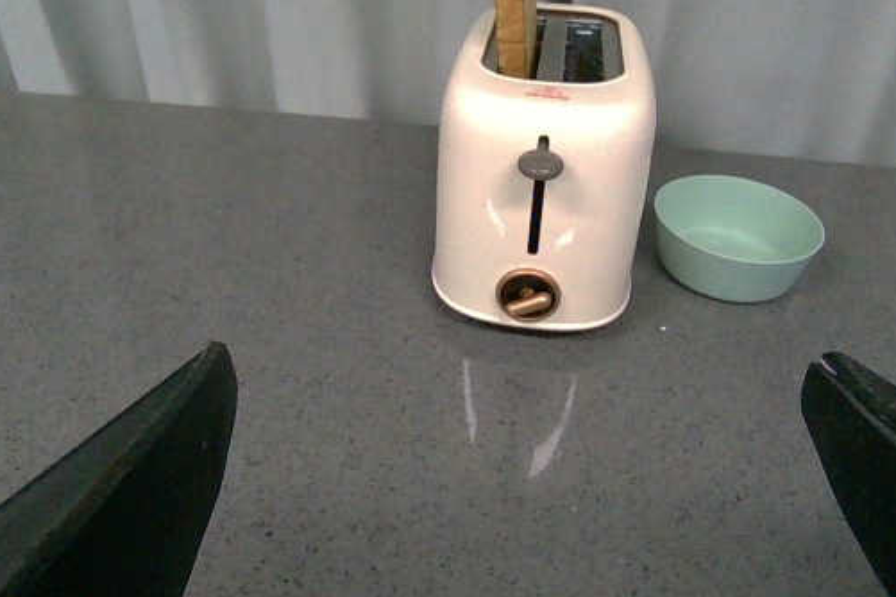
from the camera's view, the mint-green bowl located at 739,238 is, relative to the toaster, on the right.
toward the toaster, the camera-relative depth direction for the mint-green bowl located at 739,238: closer
